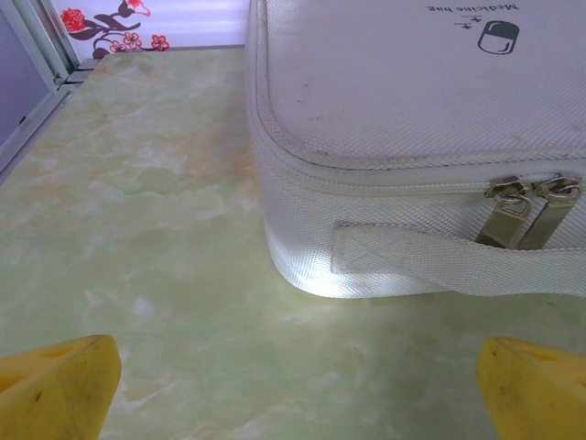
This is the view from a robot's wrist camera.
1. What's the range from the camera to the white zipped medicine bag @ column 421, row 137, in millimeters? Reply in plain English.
Seen from the camera, the white zipped medicine bag @ column 421, row 137 lies at a depth of 121 millimeters.
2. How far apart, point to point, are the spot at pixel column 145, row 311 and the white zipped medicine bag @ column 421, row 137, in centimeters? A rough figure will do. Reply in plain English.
The white zipped medicine bag @ column 421, row 137 lies at a distance from the spot at pixel column 145, row 311 of about 15 centimeters.
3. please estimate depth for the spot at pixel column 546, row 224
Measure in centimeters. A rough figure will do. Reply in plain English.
From where the picture was taken, the spot at pixel column 546, row 224 is about 13 centimeters away.
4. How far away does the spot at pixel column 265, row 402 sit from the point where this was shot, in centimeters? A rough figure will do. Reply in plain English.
Looking through the camera, the spot at pixel column 265, row 402 is about 15 centimeters away.
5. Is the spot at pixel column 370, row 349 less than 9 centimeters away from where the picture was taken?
no
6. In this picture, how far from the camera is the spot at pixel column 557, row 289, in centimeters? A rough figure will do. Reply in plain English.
From the lens, the spot at pixel column 557, row 289 is about 14 centimeters away.
